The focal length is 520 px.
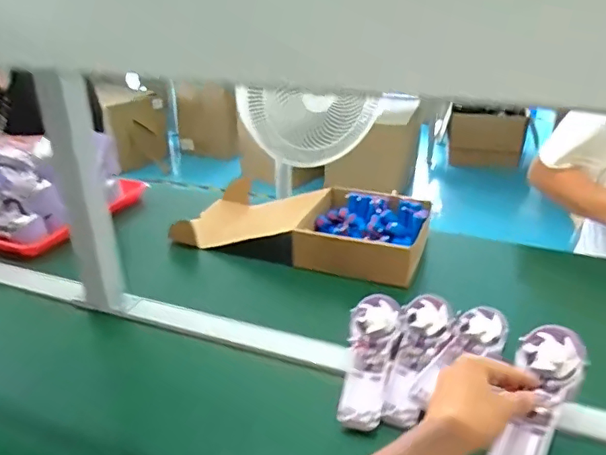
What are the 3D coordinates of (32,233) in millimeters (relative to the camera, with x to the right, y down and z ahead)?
(-494, 10, 952)

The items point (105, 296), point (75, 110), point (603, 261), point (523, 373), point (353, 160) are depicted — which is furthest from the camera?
point (353, 160)

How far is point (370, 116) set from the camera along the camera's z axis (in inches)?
46.98

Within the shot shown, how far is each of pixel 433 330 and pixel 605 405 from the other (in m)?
0.495

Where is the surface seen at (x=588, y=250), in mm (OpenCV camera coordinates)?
(573, 47, 1044)

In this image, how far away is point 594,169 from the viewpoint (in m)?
0.925

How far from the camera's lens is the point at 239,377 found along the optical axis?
0.851 m

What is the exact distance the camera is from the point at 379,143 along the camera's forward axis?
2.677 m

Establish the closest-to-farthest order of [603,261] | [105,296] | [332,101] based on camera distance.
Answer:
1. [105,296]
2. [603,261]
3. [332,101]

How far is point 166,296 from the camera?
3.027ft

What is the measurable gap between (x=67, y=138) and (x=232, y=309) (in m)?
0.426

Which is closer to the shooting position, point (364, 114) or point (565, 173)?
point (565, 173)

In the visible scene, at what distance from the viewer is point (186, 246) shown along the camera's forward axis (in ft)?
3.018

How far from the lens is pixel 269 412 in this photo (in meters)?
0.870

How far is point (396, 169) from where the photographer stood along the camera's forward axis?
9.388ft

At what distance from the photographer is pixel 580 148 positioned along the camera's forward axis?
90.8 cm

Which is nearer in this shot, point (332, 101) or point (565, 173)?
point (565, 173)

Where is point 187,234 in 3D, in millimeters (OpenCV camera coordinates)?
(-204, 12, 918)

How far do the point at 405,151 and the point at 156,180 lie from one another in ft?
4.454

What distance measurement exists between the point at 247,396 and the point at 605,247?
29.09 inches

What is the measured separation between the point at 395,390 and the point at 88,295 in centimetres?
47.7

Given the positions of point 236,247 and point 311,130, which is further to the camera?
point 311,130

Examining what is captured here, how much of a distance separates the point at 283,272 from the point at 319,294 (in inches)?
3.26
